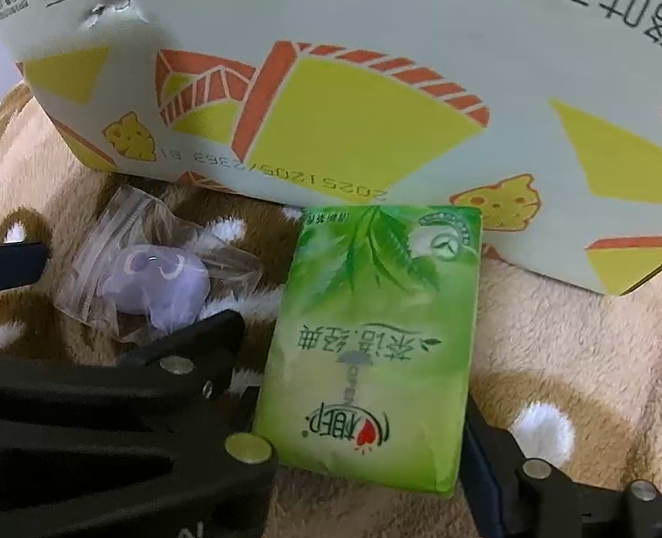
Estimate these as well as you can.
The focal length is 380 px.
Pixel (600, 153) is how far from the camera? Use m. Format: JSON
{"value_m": 0.068}

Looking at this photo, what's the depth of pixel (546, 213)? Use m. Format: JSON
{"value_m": 0.093}

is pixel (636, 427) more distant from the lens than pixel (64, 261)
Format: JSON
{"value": false}

